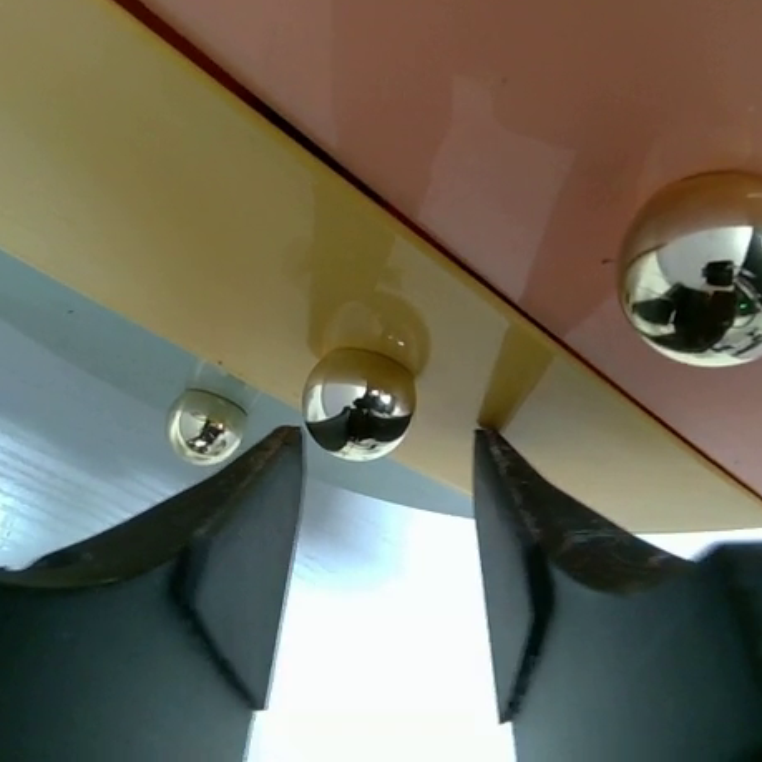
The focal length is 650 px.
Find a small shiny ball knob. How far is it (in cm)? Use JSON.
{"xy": [357, 392], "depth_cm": 12.1}
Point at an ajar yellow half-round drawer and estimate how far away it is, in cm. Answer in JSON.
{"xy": [62, 135], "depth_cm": 9.6}
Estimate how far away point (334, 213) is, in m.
0.097
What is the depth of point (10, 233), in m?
0.121
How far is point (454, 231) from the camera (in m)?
0.095
